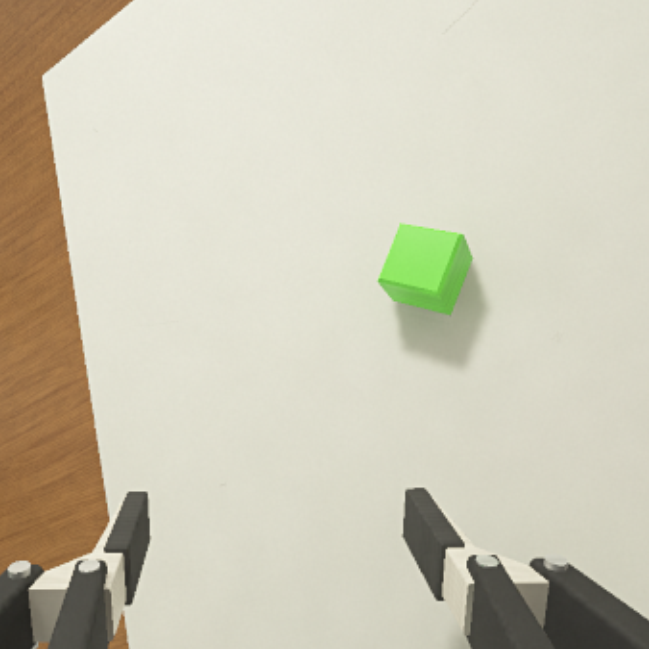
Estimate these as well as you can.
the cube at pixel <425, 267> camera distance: 7.9 inches
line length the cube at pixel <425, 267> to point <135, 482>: 6.1 inches
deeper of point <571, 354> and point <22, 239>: point <22, 239>
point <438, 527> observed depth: 5.7 inches
